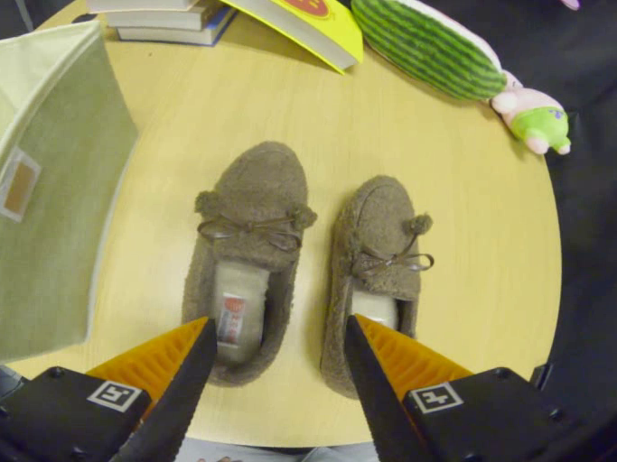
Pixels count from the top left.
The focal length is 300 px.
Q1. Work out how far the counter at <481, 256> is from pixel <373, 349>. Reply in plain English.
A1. About 0.319 m, straight-line.

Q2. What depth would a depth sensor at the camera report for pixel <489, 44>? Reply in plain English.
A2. Maybe 0.526 m.

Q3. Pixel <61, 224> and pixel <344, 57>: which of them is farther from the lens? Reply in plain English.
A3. Pixel <344, 57> lies farther out.

